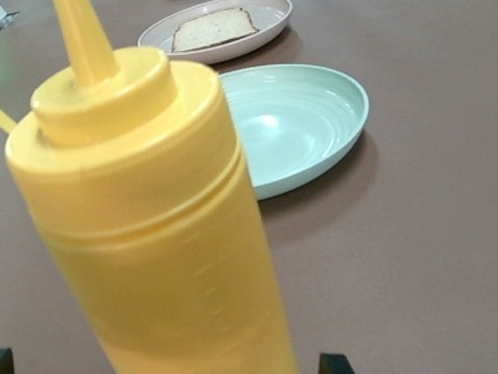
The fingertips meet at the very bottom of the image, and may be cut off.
* **Hand cam up/down from the gripper axis for the yellow squeeze bottle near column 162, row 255:** up
